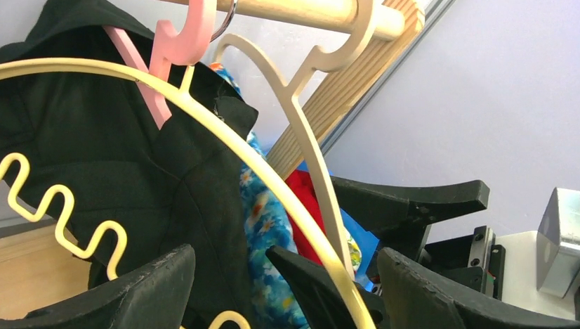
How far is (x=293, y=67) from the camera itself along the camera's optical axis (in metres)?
0.699

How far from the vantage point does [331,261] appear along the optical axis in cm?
17.0

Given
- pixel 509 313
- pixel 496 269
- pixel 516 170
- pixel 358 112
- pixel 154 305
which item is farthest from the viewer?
pixel 358 112

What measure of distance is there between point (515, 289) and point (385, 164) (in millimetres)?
659

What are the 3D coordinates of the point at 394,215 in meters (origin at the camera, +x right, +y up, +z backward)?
(0.080, -0.039, -0.233)

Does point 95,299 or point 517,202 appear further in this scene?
point 517,202

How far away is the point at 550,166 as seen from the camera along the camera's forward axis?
22.46 inches

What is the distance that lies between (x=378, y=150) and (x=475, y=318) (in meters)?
0.795

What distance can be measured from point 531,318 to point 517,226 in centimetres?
72.0

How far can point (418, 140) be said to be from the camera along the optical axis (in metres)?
0.747

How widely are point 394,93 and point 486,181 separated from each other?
293 millimetres

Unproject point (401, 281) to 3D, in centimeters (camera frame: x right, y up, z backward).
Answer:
(3.8, -3.9, -10.2)

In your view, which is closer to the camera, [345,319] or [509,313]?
[509,313]

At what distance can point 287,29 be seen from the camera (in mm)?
585

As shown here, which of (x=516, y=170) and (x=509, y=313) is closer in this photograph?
(x=509, y=313)

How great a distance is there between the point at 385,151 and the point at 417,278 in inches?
29.95

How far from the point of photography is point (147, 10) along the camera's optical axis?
40.8 cm

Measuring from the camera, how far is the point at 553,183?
572 millimetres

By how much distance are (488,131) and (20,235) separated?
868 mm

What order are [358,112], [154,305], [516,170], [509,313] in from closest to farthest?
1. [509,313]
2. [154,305]
3. [516,170]
4. [358,112]

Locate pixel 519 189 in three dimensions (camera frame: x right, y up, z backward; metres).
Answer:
(0.469, -0.051, -0.614)

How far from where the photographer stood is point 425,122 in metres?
0.729

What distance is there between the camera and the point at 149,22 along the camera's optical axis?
41.8cm
